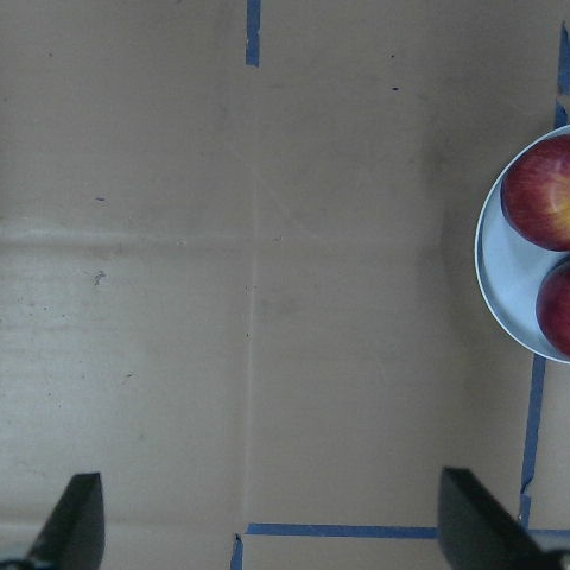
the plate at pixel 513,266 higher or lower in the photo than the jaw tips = Higher
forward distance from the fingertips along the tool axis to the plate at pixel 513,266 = 26.9 centimetres
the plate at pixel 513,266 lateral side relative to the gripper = Right
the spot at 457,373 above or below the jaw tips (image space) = Above
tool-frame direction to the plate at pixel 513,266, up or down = Up
